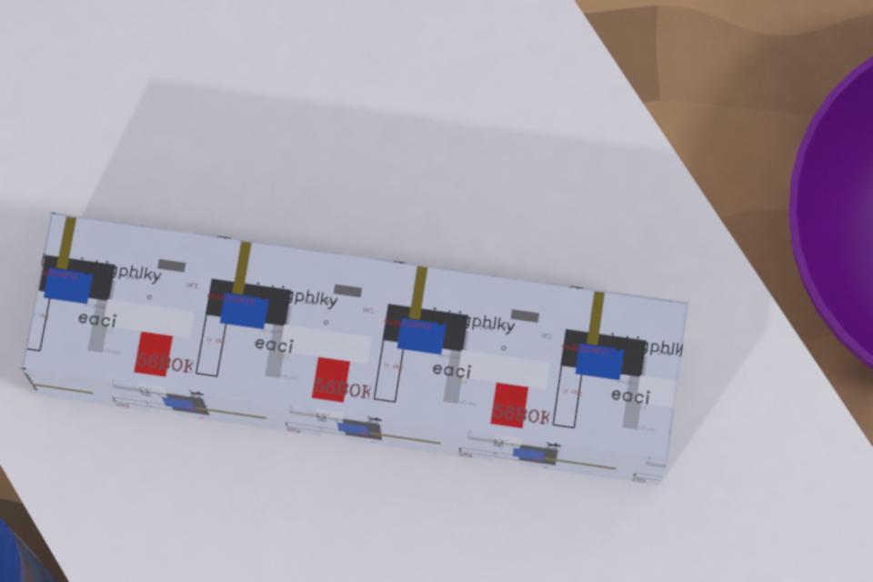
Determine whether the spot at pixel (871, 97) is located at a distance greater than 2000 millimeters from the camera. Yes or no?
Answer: no
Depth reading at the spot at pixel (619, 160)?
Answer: 879 millimeters
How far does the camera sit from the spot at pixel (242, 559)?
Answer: 849 millimeters
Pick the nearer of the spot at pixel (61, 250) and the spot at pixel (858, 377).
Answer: the spot at pixel (61, 250)
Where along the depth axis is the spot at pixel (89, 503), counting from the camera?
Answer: 854 millimeters
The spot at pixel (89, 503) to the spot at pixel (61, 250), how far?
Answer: 77 millimeters
